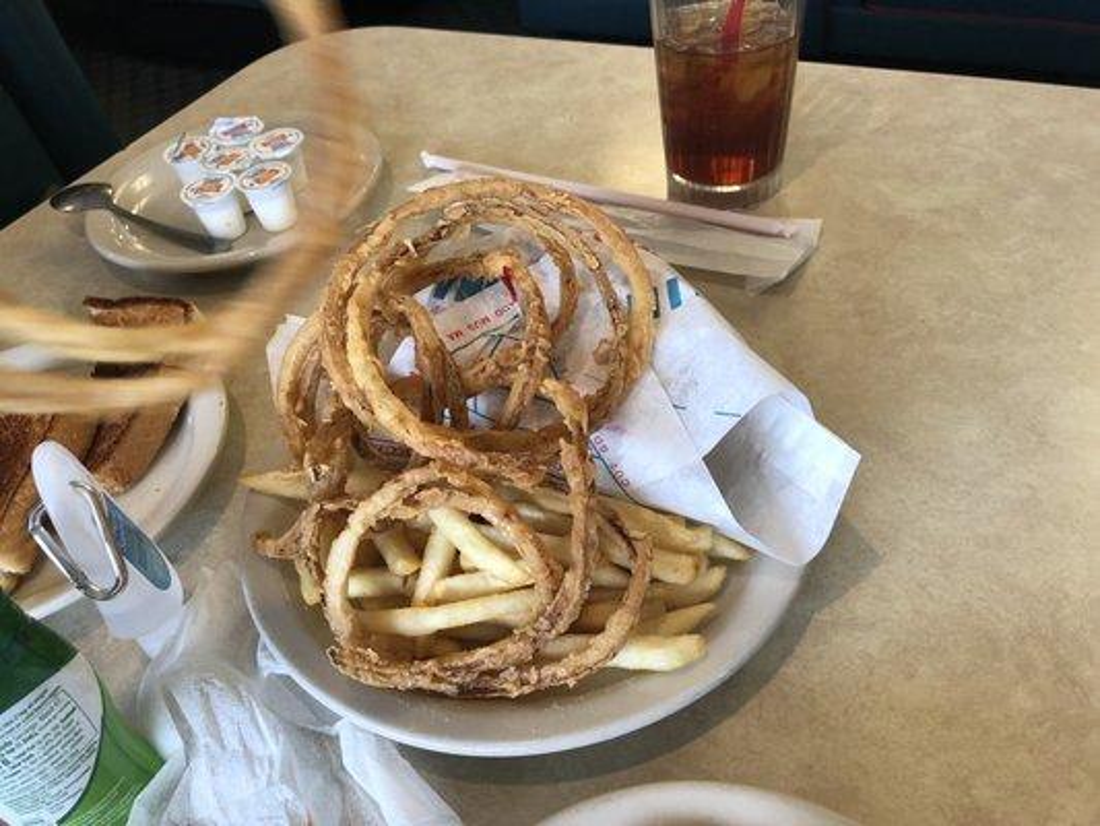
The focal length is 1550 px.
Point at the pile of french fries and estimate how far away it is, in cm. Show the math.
Pixel: (494, 585)
Edge pixels: (242, 482), (713, 597)
Size in pixels = sqrt((713 - 242)^2 + (597 - 482)^2) = 485 px
Real size ≈ 18.3 cm
Depth = focal length * real size / size in pixels = 1550 * 18.3 / 485 = 58.5 cm
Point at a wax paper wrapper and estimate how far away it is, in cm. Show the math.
Pixel: (669, 414)
Edge pixels: (289, 319), (843, 500)
Size in pixels = sqrt((843 - 289)^2 + (500 - 319)^2) = 583 px
Real size ≈ 23.7 cm
Depth = focal length * real size / size in pixels = 1550 * 23.7 / 583 = 63.0 cm
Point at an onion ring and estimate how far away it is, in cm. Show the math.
Pixel: (380, 275)
Edge pixels: (327, 358), (649, 279)
Size in pixels = sqrt((649 - 327)^2 + (358 - 279)^2) = 332 px
Real size ≈ 13.3 cm
Depth = focal length * real size / size in pixels = 1550 * 13.3 / 332 = 62.1 cm
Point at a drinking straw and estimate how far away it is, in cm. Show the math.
Pixel: (624, 197)
Edge pixels: (422, 160), (797, 230)
Size in pixels = sqrt((797 - 422)^2 + (230 - 160)^2) = 381 px
Real size ≈ 19.7 cm
Depth = focal length * real size / size in pixels = 1550 * 19.7 / 381 = 80.1 cm
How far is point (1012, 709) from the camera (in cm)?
57.2
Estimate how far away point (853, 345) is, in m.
0.74
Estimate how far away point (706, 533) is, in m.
0.60
